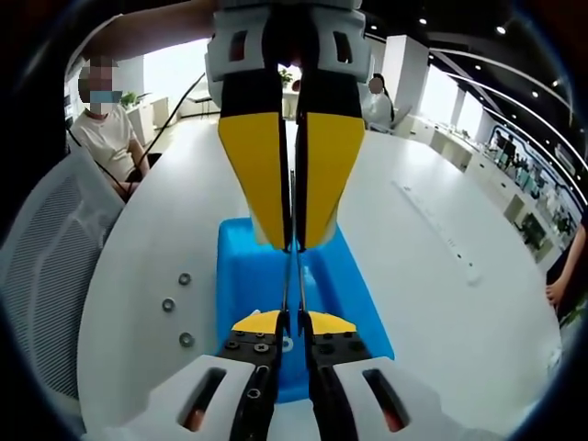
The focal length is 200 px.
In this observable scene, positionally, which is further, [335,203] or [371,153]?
[371,153]

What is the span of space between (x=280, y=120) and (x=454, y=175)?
84.7cm

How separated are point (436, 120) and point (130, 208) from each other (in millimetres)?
5327

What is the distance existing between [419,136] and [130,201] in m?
3.572

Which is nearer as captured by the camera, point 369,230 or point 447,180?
point 369,230

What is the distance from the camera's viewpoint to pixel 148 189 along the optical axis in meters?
0.301

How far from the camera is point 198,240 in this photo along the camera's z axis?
0.232 meters

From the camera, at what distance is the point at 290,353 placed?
0.147m

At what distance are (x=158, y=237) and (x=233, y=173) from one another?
195 millimetres

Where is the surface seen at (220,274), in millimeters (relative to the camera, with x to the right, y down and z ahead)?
(-62, 40, 148)

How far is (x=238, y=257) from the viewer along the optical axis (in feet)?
0.692

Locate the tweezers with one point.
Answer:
(301,287)

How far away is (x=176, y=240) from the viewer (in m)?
0.226

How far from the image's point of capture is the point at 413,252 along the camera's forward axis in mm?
255

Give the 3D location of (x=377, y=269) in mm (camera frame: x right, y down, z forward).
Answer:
(104, 57, 229)

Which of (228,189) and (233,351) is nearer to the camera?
(233,351)

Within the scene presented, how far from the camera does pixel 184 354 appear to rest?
0.425 ft

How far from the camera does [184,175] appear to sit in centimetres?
34.7
